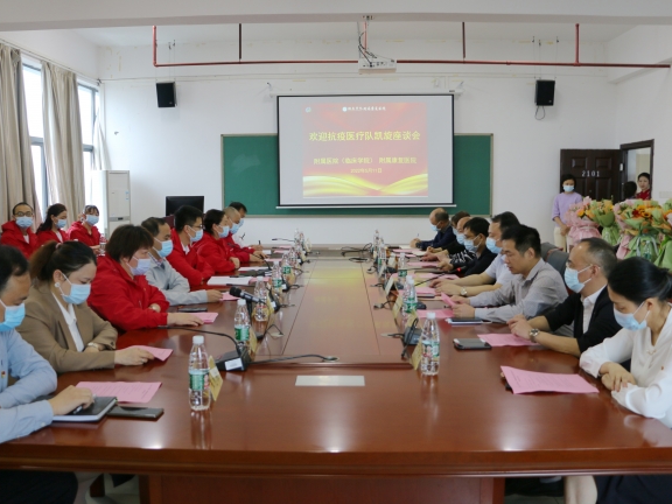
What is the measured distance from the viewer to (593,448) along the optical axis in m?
1.55

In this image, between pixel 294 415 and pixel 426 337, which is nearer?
pixel 294 415

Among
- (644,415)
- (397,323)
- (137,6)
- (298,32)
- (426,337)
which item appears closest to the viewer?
(644,415)

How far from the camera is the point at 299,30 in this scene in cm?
821

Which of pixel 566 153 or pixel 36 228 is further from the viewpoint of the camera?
pixel 566 153

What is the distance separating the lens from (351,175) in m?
9.05

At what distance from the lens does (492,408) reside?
1822mm

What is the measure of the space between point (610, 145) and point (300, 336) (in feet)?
25.9

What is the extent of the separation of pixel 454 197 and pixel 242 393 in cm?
747

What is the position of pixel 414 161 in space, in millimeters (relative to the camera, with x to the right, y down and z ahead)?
(1133, -1301, 8974)

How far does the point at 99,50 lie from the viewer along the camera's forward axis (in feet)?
29.5

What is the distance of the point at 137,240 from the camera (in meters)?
3.04

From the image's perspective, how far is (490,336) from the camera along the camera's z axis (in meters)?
2.70

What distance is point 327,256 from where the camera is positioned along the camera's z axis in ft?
21.0

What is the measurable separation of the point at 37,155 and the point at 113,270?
5.41m

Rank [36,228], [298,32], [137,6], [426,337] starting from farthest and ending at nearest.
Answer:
1. [298,32]
2. [36,228]
3. [137,6]
4. [426,337]

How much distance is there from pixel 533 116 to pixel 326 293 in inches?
248

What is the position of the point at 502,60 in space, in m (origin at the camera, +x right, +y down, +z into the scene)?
(2.36, -2.72, 8.86)

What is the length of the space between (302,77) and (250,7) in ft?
11.9

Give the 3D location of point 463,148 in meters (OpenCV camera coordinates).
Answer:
(1.85, -1.49, 9.02)

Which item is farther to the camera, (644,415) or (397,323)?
(397,323)

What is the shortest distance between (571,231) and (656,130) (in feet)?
6.73

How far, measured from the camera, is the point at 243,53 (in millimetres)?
8806
